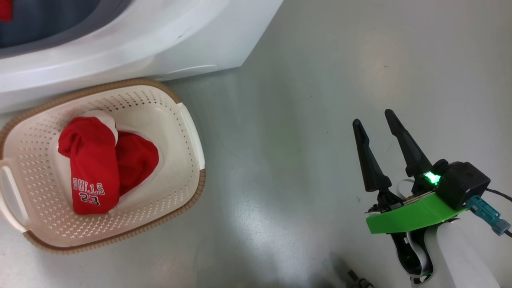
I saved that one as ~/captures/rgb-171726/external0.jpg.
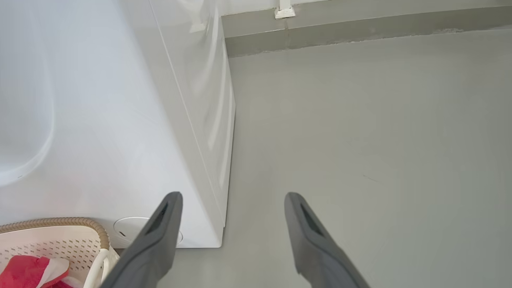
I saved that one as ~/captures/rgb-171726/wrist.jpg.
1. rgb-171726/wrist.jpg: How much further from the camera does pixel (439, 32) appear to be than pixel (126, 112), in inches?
I'd say 30.3 inches.
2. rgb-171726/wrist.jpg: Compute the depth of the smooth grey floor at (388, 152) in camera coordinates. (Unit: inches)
Maybe 23.7 inches.
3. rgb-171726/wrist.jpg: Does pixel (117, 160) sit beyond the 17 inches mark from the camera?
No
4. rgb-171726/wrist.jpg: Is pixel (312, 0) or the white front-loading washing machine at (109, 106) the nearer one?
That would be the white front-loading washing machine at (109, 106).
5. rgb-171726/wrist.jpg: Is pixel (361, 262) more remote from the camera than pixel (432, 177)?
No
